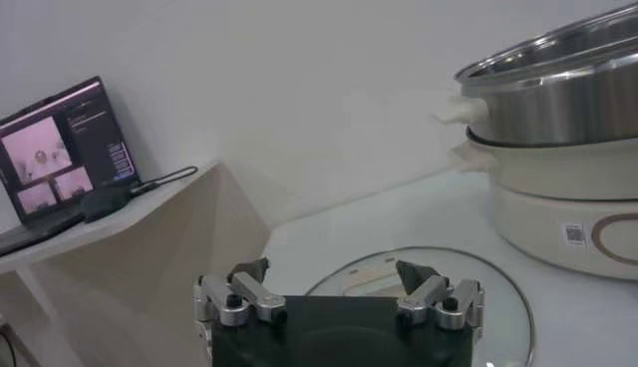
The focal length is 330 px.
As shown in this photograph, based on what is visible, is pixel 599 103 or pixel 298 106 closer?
pixel 599 103

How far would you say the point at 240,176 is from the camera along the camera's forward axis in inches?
30.62

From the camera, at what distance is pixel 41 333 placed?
1.012 m

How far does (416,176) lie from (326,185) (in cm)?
20.2

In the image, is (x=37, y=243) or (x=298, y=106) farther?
(x=298, y=106)

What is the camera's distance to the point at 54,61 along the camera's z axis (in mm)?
743

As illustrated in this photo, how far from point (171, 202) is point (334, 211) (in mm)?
415

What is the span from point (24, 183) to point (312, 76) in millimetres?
758

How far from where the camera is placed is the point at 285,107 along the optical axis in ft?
2.340

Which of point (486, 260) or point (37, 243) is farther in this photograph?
point (37, 243)

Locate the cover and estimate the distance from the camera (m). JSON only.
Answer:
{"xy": [498, 298], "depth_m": 0.352}

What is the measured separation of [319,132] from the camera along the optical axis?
0.722 m

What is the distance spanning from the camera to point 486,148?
1.197 feet

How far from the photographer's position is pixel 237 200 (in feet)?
2.620

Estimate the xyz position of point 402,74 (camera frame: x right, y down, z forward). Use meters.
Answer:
(0.166, -0.224, 0.664)

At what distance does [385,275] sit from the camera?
455 millimetres

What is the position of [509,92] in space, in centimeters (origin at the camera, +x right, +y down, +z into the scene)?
(17.9, -8.7, 30.7)

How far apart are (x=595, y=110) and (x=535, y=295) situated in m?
0.192
